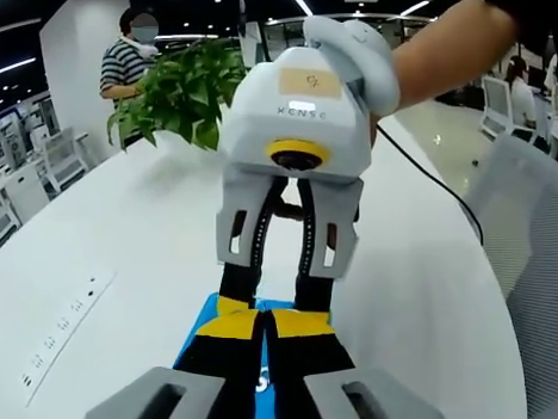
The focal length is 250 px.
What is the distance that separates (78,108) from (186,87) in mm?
2833

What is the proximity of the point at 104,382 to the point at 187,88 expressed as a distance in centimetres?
54.3

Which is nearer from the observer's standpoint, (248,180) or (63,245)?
(248,180)

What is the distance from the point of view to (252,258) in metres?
0.153

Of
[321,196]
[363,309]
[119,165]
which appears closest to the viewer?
[321,196]

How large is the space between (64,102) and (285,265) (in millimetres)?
3298

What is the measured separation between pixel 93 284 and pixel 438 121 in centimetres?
433.9

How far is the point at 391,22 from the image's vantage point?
4078mm

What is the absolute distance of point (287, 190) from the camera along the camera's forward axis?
1.632ft

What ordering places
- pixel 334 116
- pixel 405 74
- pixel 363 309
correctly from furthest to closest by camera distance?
1. pixel 363 309
2. pixel 405 74
3. pixel 334 116

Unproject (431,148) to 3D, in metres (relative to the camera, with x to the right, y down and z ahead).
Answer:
(1.753, -0.665, 2.454)

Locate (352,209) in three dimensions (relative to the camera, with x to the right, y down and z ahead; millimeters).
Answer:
(45, 0, 151)

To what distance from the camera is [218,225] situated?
6.14 inches

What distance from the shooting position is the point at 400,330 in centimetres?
22.8

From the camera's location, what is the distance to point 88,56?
1.892 metres

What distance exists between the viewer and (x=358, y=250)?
33.9 centimetres

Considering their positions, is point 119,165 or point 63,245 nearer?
point 63,245

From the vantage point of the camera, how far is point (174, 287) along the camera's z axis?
0.317 metres

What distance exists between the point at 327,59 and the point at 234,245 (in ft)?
0.387

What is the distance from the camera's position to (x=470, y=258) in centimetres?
28.0

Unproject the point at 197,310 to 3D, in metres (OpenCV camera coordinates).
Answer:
(-0.099, 0.127, 0.283)

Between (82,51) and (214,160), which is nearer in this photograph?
(214,160)

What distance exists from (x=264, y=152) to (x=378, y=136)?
2.244 feet
